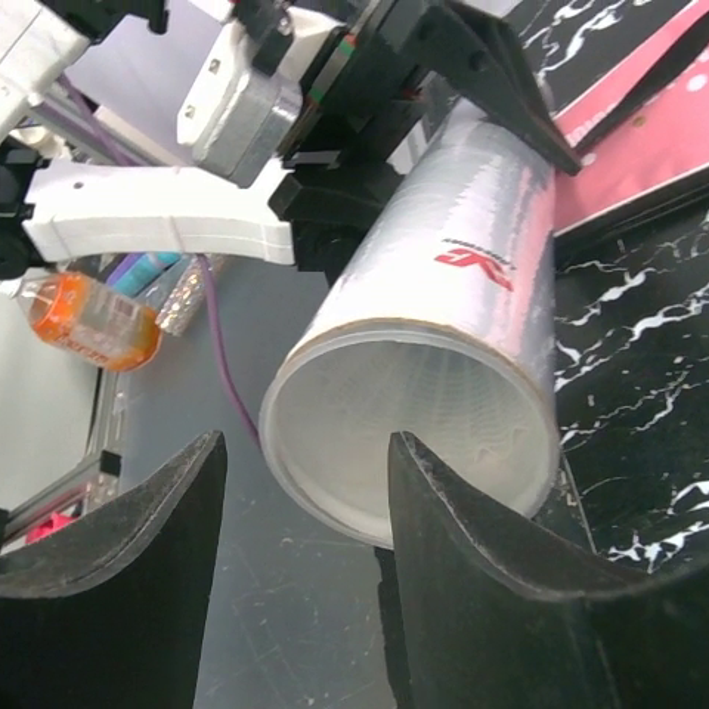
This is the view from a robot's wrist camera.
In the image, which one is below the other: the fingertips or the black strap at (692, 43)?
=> the fingertips
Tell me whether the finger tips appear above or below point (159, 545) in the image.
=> above
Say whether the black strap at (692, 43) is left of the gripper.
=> no
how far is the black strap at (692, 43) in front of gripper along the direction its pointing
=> 35.0 centimetres
